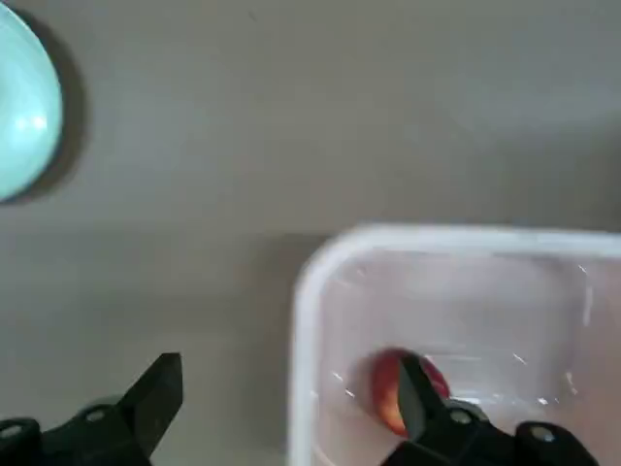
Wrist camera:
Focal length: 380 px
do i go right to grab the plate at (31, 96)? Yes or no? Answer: No
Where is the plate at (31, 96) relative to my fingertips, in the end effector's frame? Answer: Left: 275 mm, up: 163 mm and forward: 233 mm
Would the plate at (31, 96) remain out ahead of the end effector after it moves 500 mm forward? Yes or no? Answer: No
